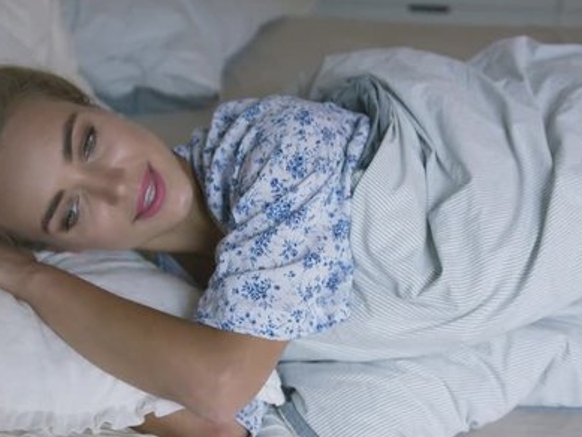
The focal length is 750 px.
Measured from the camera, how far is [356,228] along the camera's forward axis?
35.8 inches

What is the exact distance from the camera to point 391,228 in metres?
0.90

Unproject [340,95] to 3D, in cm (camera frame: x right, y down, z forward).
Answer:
(7, -18, 113)

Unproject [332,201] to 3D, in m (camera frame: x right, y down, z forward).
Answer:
(0.05, -0.02, 0.90)

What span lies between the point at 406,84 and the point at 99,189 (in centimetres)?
43

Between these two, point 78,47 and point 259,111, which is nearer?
point 259,111

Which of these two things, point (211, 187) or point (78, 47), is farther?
point (78, 47)

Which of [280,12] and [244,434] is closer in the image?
[244,434]

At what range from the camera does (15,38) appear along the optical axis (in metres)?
1.25

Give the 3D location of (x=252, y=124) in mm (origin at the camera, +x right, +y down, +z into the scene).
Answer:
(-53, -126, 1020)

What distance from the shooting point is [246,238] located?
2.86ft

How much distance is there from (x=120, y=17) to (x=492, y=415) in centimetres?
118

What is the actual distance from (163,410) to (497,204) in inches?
18.1

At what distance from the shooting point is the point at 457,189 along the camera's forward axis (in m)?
0.92

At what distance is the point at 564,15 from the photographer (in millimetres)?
3234

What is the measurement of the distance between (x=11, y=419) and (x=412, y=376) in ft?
1.54

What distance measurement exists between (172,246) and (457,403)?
1.50 feet

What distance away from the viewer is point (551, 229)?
87 cm

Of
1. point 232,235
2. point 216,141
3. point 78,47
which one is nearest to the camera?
point 232,235

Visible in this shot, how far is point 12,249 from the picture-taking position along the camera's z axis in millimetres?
965

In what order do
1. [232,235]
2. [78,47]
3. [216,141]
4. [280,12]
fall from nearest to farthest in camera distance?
1. [232,235]
2. [216,141]
3. [78,47]
4. [280,12]

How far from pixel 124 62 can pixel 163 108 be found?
13cm

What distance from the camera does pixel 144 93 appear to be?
1.66 m
